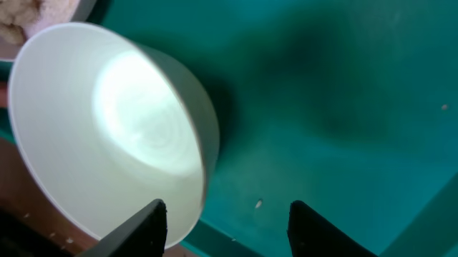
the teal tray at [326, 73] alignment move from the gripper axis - Right by 48 mm / up by 48 mm
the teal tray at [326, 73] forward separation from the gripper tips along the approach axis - 40 mm
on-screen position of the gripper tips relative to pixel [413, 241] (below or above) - Above
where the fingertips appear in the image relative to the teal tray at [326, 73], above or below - Below
